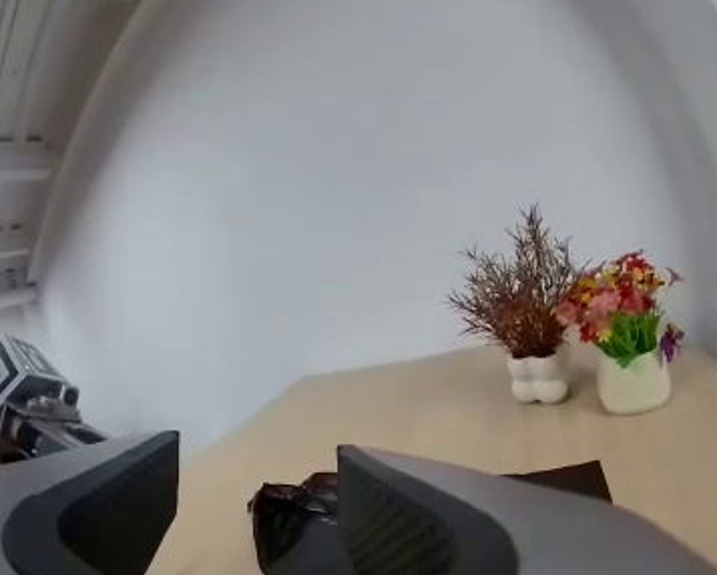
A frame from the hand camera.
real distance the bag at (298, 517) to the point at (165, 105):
1.605 m
